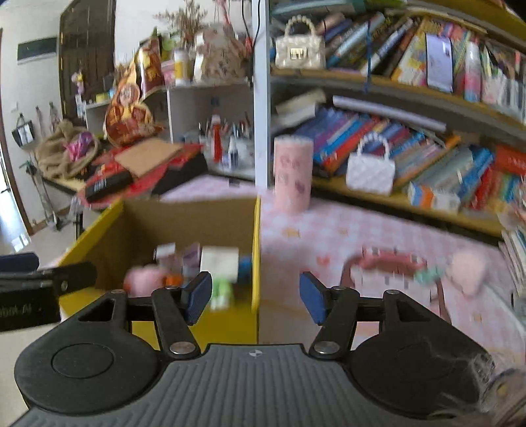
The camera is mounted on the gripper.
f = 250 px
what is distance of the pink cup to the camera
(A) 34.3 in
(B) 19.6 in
(B) 19.6 in

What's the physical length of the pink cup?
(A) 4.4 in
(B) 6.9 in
(B) 6.9 in

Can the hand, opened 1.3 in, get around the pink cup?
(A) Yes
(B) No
(B) No

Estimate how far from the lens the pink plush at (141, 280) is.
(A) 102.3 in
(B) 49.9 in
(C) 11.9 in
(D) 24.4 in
(C) 11.9 in

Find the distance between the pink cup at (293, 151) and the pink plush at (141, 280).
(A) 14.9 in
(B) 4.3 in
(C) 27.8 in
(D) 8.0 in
(A) 14.9 in

